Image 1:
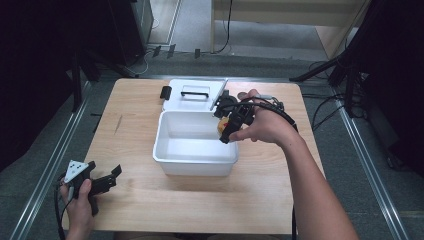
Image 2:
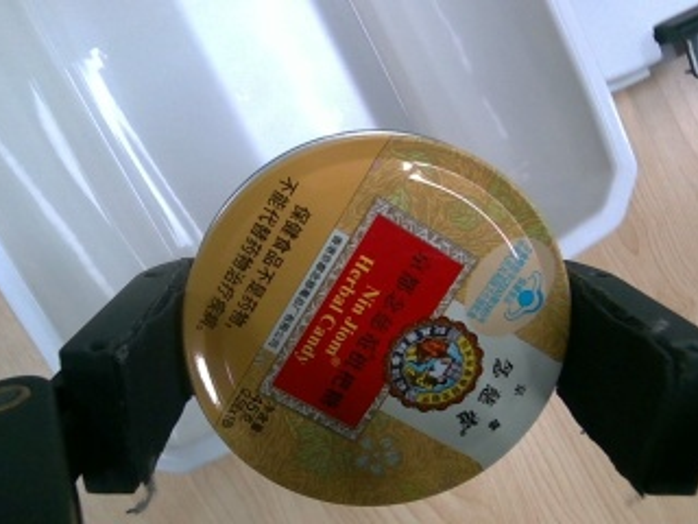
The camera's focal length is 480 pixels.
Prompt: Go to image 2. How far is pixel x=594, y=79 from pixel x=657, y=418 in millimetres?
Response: 179

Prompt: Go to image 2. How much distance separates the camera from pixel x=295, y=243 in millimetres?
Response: 79

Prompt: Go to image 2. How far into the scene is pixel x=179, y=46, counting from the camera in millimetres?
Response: 238

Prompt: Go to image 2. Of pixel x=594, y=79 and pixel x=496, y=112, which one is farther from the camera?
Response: pixel x=496, y=112

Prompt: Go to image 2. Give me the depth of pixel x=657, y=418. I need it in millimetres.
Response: 69

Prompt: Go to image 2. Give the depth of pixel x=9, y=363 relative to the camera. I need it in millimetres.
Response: 240

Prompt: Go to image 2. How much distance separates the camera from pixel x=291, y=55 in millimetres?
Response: 246

